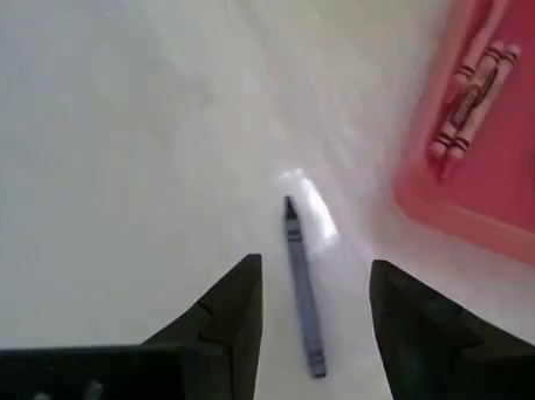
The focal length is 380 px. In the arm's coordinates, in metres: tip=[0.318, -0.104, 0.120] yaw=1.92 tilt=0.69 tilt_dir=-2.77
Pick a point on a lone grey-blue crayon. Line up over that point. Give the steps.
Lone grey-blue crayon: at (303, 287)
Going straight down, the gripper lands at: (304, 309)
Offset right in the image ≈ -0.001 m
Offset up in the image ≈ 0.013 m
Image right, in the arm's axes = (cos(yaw), sin(yaw)) = (cos(1.92), sin(1.92)) = (-0.342, 0.940)
Image up, in the arm's axes = (-sin(yaw), cos(yaw)) = (-0.940, -0.342)
Move = offset right × image right + offset up × image up = -0.001 × (-0.342, 0.940) + 0.013 × (-0.940, -0.342) = (-0.012, -0.005) m
Target = tip + move = (0.318, -0.104) + (-0.012, -0.005) = (0.306, -0.109) m
Length of the move = √((-0.012)² + (-0.005)²) = 0.013 m
Lined up already (within 0.02 m)? 0.013 < 0.02, so yes
